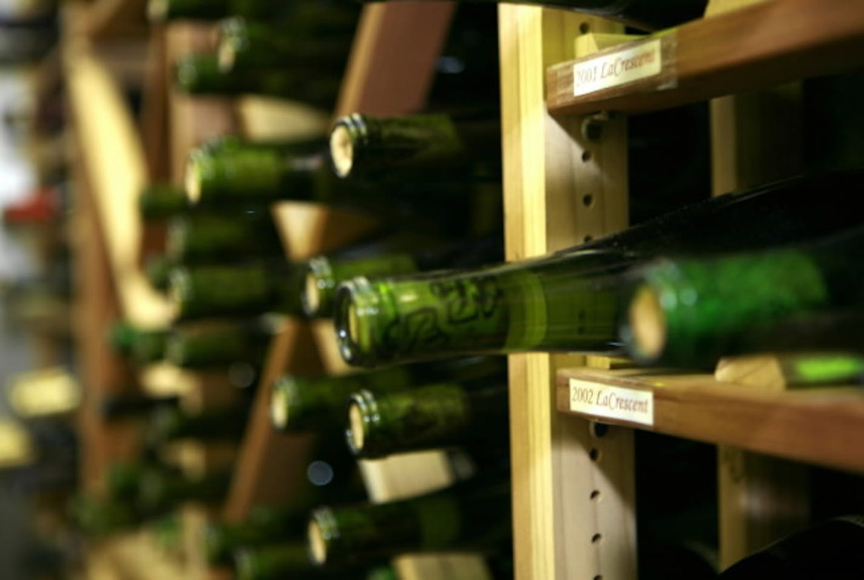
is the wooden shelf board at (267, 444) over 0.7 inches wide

yes

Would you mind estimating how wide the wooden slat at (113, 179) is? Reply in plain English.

The estimated width of the wooden slat at (113, 179) is 1.8 inches.

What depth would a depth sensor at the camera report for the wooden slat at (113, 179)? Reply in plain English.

The wooden slat at (113, 179) sits 52.7 inches from the camera.

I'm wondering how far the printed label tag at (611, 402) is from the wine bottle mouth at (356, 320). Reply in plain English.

The wine bottle mouth at (356, 320) and the printed label tag at (611, 402) sit about 3.8 inches from each other.

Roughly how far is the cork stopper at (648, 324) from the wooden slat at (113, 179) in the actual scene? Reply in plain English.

The segment joining the cork stopper at (648, 324) and the wooden slat at (113, 179) has a length of 36.1 inches.

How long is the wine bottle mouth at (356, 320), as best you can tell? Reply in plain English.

The physical length of the wine bottle mouth at (356, 320) comes to roughly 1.2 inches.

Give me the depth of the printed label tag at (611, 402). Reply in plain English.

In this image, the depth of the printed label tag at (611, 402) is roughly 23.0 inches.

